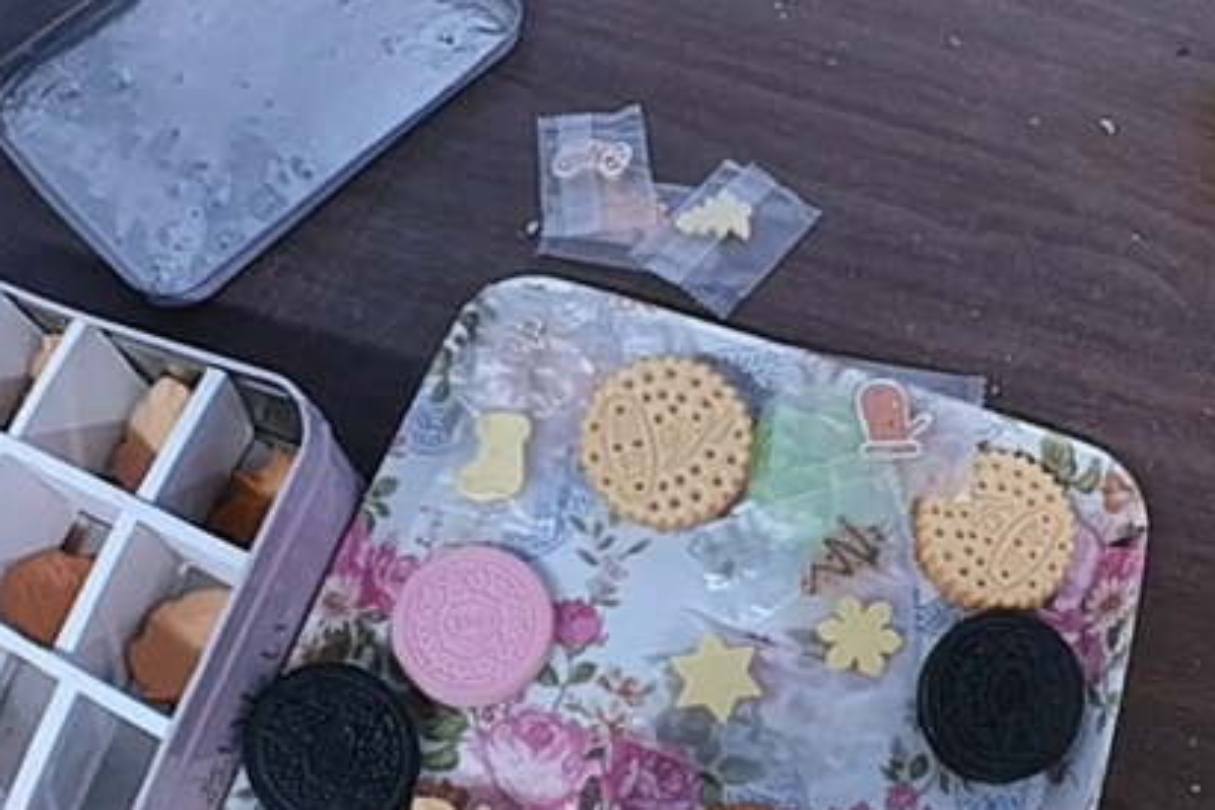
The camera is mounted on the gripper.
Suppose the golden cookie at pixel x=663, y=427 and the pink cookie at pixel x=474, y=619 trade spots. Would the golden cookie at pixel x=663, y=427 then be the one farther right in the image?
no
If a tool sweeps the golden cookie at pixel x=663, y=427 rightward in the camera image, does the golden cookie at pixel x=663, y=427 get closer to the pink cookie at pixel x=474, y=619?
no
